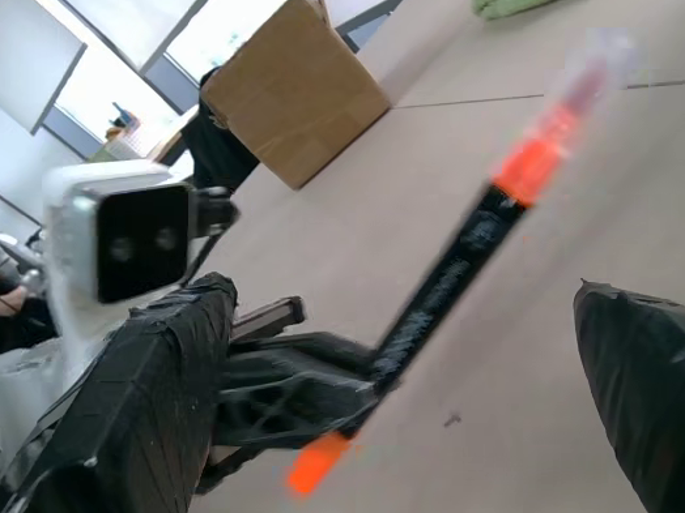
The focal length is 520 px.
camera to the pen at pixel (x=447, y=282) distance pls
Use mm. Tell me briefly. About 149 millimetres.
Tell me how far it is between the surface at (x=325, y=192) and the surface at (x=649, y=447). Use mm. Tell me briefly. ~444 millimetres
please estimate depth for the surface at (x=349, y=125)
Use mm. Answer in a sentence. The depth is 517 millimetres.
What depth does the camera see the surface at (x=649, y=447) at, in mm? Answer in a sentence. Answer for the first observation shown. Its depth is about 73 millimetres.
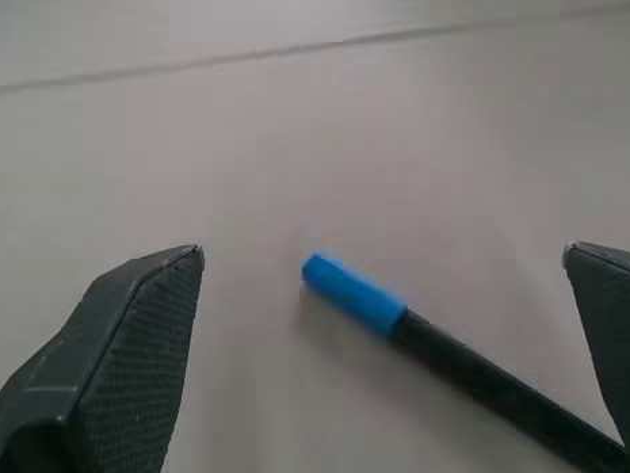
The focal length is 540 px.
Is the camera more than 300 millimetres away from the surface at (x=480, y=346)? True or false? False
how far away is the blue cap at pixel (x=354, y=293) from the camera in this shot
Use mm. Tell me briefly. 161 millimetres from the camera.
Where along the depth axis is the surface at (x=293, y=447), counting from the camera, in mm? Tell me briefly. 139 millimetres or so.
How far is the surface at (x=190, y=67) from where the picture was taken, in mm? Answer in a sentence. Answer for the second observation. Its depth is about 252 millimetres.
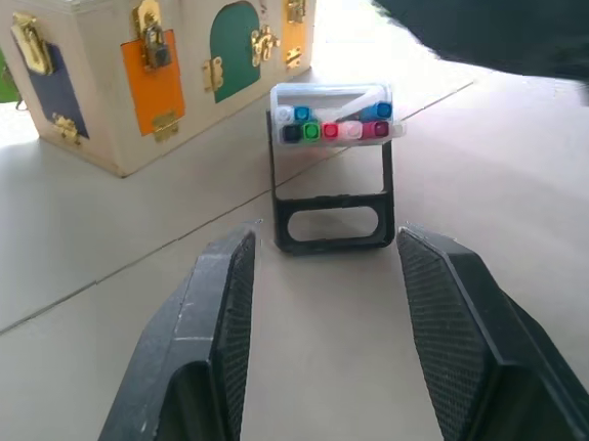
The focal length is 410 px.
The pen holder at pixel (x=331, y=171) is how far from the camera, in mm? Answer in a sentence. I'd estimate 342 millimetres.
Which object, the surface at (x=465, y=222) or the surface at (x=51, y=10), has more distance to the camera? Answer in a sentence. The surface at (x=465, y=222) is farther.
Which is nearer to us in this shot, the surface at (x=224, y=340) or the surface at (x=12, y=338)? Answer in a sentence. That's the surface at (x=224, y=340).
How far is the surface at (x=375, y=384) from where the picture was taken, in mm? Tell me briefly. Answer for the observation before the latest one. 150 millimetres from the camera.
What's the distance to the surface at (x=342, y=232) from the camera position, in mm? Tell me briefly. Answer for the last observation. 285 millimetres.
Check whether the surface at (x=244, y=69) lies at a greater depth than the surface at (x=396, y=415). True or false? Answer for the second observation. True
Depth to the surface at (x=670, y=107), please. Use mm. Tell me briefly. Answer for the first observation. Roughly 246 millimetres from the viewpoint.
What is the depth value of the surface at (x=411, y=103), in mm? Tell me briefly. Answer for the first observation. Somewhere near 485 millimetres.
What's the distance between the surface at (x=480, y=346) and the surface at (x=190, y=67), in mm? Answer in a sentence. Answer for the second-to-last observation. The distance is about 183 millimetres.
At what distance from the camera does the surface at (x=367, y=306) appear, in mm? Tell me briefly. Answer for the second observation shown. Approximately 158 millimetres.
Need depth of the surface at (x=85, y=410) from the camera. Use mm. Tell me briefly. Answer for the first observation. 58 millimetres from the camera.
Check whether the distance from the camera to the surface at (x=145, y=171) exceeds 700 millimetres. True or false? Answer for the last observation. False
